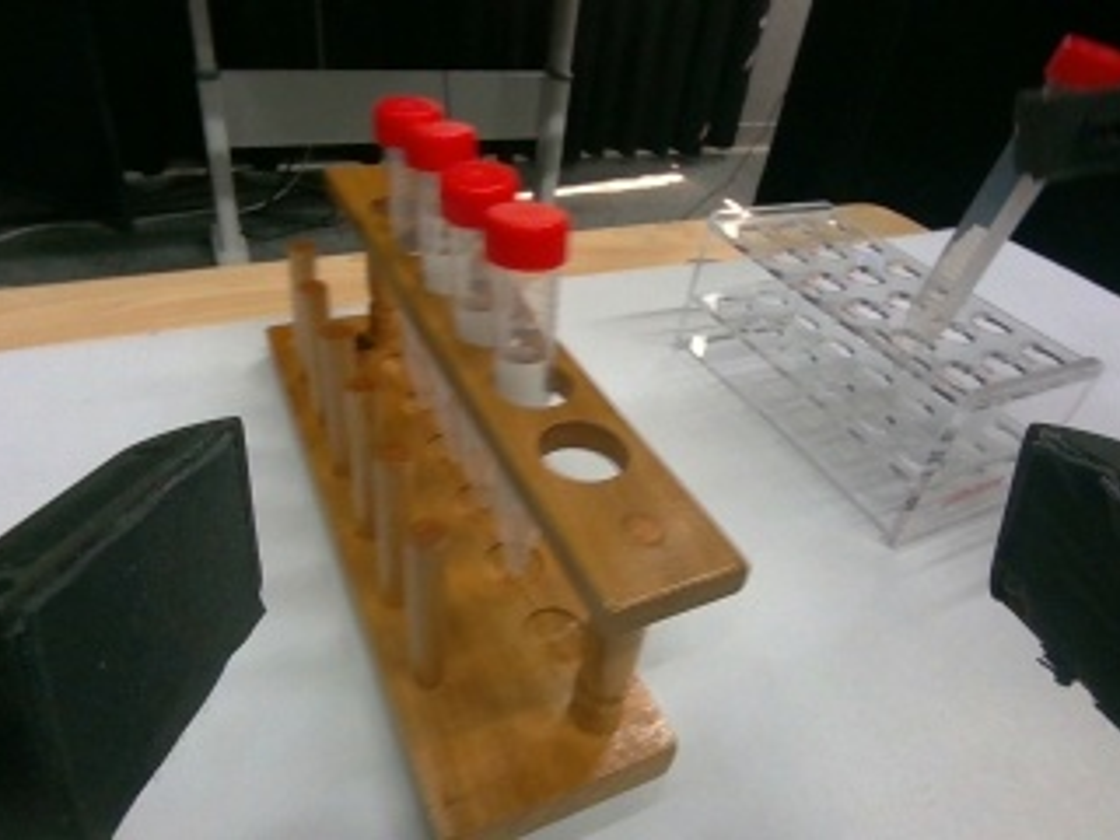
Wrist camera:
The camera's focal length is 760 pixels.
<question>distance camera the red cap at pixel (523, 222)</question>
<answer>175 millimetres</answer>
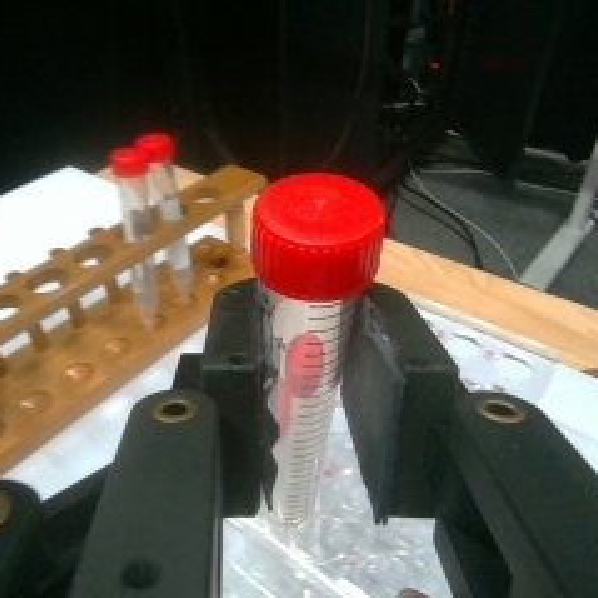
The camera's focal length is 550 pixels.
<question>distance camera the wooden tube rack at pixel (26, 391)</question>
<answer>322 millimetres</answer>
